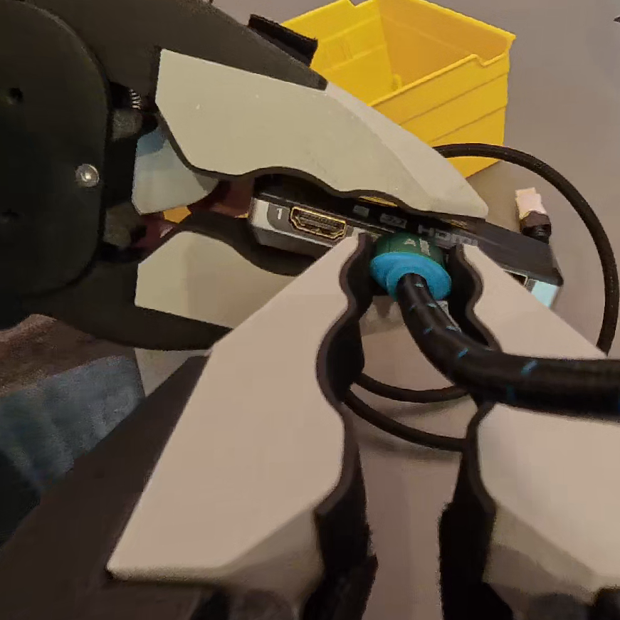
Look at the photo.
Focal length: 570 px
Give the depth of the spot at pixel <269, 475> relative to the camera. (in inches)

3.0

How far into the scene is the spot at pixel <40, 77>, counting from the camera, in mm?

150

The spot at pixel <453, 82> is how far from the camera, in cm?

39.0

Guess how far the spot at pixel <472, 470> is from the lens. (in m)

0.073

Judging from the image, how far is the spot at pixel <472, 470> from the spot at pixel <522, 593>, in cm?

1.6

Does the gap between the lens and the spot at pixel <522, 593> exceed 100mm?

no

